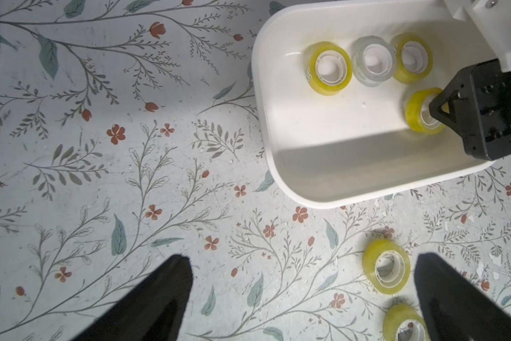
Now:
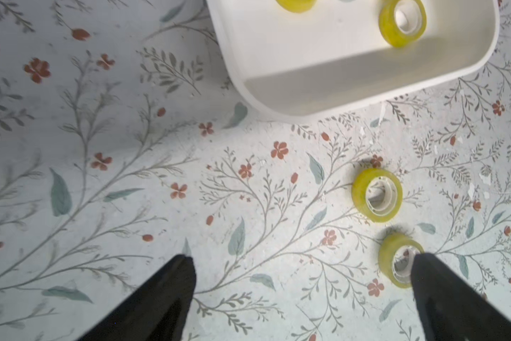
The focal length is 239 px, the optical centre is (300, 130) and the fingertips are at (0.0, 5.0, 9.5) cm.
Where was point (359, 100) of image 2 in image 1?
[373, 191]
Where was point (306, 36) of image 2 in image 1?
[333, 115]
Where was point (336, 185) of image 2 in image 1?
[349, 252]
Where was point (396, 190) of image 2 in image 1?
[405, 264]
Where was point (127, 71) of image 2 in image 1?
[183, 138]
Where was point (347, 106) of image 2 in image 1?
[360, 197]
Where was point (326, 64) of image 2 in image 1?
[348, 141]
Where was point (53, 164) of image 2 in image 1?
[117, 211]
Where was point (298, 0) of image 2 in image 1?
[328, 88]
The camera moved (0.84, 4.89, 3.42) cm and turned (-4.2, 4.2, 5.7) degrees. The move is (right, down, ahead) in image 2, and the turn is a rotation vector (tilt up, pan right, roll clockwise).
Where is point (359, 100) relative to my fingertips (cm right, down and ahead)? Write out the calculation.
In image 1: (373, 191)
Lens distortion: small, but non-square pixels can throw off triangulation
Estimated depth: about 17.8 cm
Right of the camera: about 4.5 cm
Down from the camera: about -2.1 cm
Offset = (right, down, depth) - fingertips = (4.5, -2.1, 17.8) - (0.0, 5.0, 9.5) = (4.5, -7.1, 8.3) cm
Is that point where the fingertips would close? no
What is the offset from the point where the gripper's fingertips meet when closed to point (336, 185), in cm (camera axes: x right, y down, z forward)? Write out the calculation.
In image 1: (349, 252)
Lens distortion: small, but non-square pixels can throw off triangulation
Estimated depth: about 24.2 cm
Right of the camera: about 3.7 cm
Down from the camera: about 5.2 cm
Offset = (right, down, depth) - fingertips = (3.7, 5.2, 24.2) - (0.0, 5.0, 9.5) = (3.7, 0.2, 14.7) cm
Is that point where the fingertips would close? no
